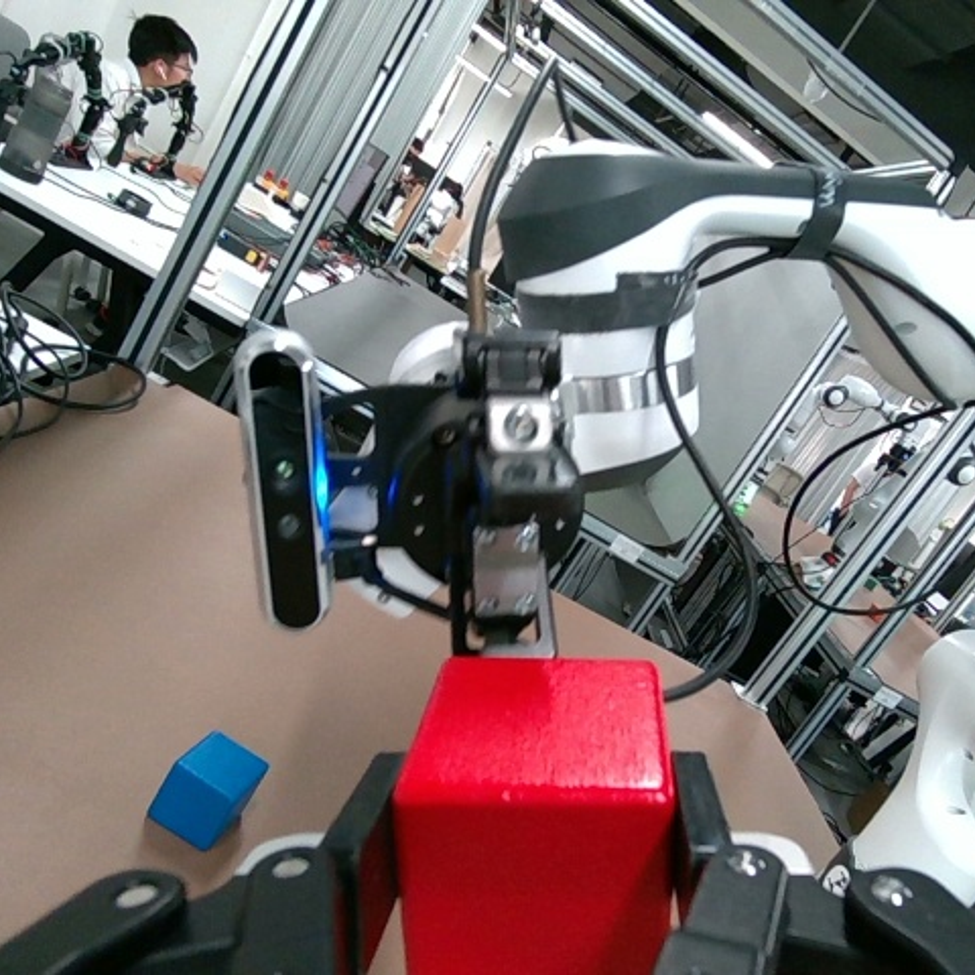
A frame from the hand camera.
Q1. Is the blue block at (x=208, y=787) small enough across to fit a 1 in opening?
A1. nope

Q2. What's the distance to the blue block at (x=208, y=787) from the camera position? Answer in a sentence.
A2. I'd estimate 20.9 in.

